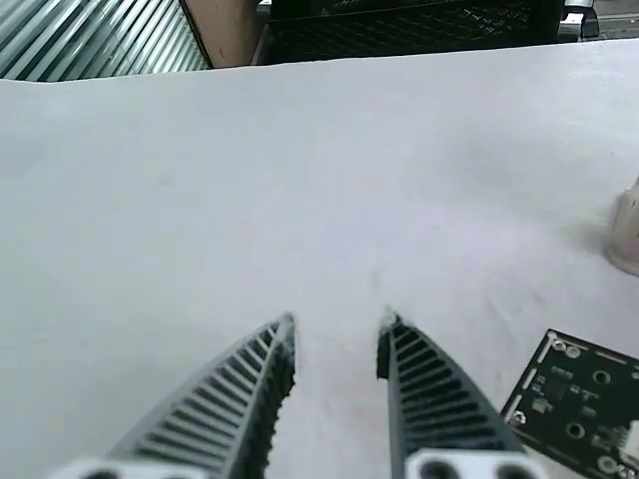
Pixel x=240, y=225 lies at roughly 11.7 inches from the camera.
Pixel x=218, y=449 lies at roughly 3.2 inches from the camera.
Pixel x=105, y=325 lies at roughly 10.6 inches from the camera.
